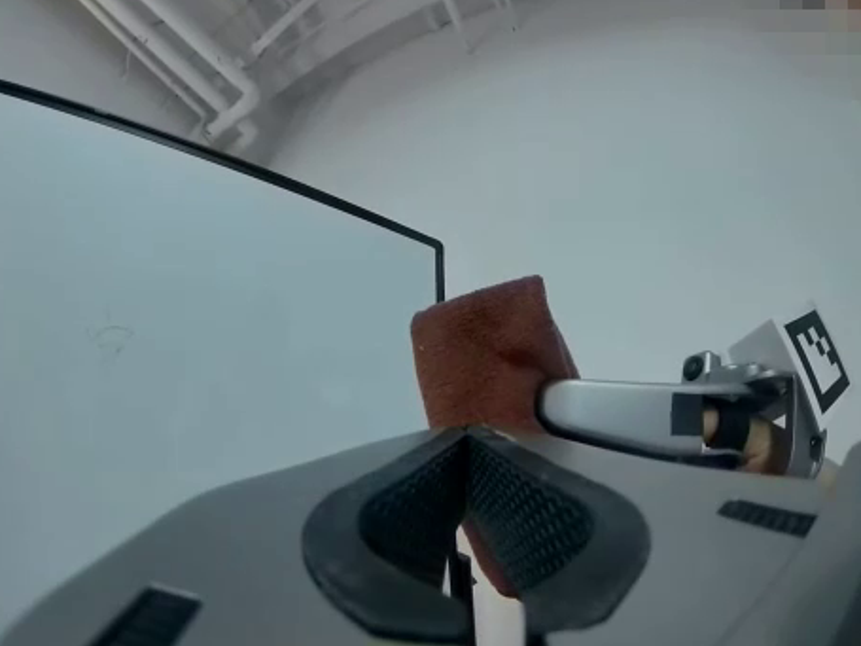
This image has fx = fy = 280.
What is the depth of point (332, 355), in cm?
34.9
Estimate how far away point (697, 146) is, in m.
0.648
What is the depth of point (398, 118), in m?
1.210
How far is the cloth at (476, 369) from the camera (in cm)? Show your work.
Physical size ≈ 7.4 cm
Endpoints: (419, 386), (565, 345)
Apparent size = √((565 − 419)² + (386 − 345)²) = 152 px
Distance from the camera = focal length × physical size ÷ apparent size = 280 × 7.4 ÷ 152 = 13.6 cm
